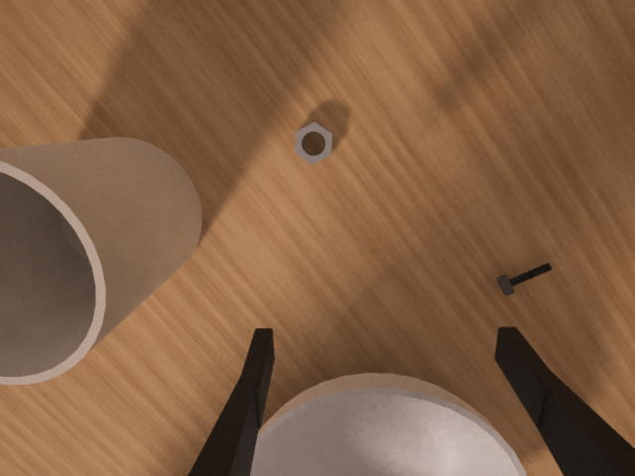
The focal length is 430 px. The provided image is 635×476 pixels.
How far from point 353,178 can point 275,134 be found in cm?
4.1

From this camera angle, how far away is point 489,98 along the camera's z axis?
0.187 meters

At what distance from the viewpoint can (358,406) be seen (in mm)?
229

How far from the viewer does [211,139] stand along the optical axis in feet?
0.655

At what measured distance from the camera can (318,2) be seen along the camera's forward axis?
0.594 feet

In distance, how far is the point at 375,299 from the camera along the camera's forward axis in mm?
217

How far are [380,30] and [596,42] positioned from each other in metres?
0.089

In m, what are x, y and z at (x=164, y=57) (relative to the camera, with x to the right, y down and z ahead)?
(-0.068, -0.080, 0.191)

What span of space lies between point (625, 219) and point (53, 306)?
25.5 cm

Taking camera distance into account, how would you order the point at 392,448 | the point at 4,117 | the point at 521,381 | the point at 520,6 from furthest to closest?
the point at 392,448 → the point at 4,117 → the point at 520,6 → the point at 521,381

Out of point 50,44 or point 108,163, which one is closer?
point 108,163

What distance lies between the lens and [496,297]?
212mm

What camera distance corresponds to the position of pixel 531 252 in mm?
205

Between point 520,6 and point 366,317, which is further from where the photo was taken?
point 366,317

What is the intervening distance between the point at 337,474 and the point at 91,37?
25.4cm

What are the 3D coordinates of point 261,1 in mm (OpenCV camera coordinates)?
(-24, -100, 182)

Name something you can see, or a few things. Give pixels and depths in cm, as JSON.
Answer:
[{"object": "bolt", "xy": [517, 280], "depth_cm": 20.3}, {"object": "bowl", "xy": [381, 432], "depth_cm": 23.3}, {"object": "nut", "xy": [304, 152], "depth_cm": 19.0}, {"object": "mug", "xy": [119, 234], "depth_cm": 13.6}]

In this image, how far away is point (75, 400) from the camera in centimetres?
24.5
